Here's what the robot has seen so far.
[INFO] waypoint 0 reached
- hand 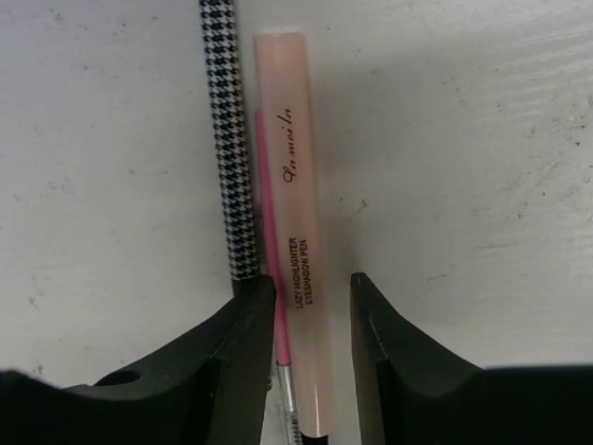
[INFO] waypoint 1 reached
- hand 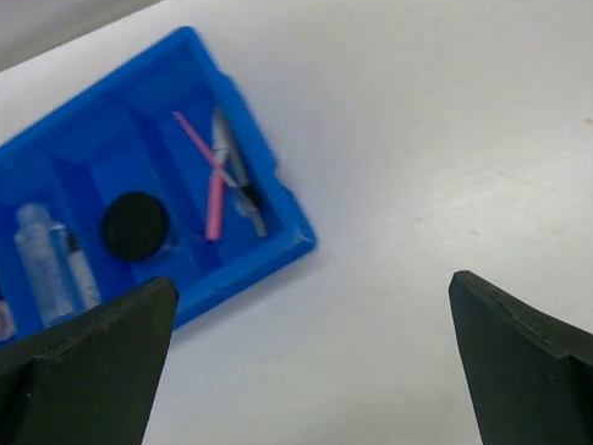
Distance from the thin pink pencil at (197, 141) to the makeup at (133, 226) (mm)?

96

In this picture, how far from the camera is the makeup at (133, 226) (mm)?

428

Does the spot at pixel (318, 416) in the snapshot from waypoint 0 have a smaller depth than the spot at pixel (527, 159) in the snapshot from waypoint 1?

Yes

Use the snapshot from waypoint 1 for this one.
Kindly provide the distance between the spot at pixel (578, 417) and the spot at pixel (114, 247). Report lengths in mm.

411

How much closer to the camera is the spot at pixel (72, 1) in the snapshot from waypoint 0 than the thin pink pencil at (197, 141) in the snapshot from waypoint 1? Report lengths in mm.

308

